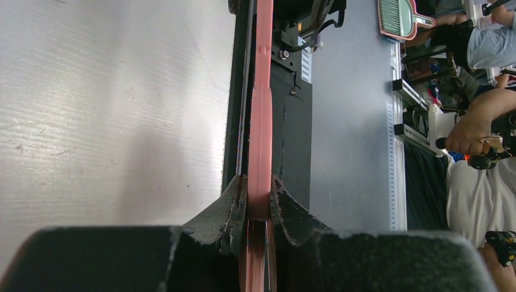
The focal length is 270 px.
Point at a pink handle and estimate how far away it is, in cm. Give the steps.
Pixel: (260, 134)
Opposite edges: (251, 109), (271, 110)
Apparent size = √((271 − 251)² + (110 − 109)²) = 20 px
True size ≈ 1.0 cm
Depth = focal length × true size ÷ apparent size = 270 × 1.0 ÷ 20 = 13.5 cm
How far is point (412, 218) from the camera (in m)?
0.771
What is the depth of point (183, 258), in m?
0.039
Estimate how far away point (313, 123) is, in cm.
43.4
